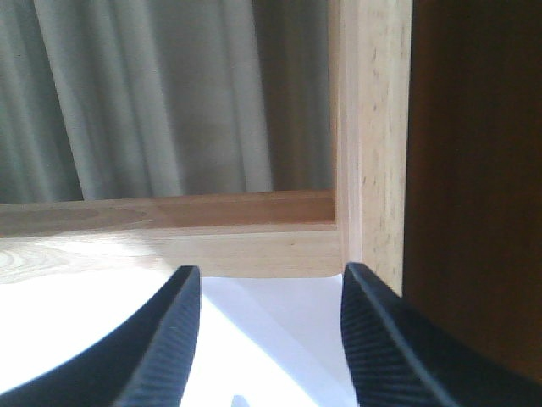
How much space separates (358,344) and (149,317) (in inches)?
1.85

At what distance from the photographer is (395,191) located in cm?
17.7

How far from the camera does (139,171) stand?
641 mm

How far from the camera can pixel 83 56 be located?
566 millimetres

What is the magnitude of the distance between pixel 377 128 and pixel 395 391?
11.1 centimetres

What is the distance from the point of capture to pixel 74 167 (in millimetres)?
646

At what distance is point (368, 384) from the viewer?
0.088m

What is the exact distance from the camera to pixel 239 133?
1.980ft

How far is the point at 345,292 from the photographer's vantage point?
0.110m

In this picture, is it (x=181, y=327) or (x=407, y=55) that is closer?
(x=181, y=327)

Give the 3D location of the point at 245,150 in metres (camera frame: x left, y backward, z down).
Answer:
(0.036, -0.604, -0.056)

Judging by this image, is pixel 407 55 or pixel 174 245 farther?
pixel 174 245

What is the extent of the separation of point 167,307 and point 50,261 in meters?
0.347

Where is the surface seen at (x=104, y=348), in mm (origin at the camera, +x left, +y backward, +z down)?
(29, -74, 28)

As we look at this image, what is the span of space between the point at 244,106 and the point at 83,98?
0.228 metres

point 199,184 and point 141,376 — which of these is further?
point 199,184

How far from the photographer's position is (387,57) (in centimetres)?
15.2
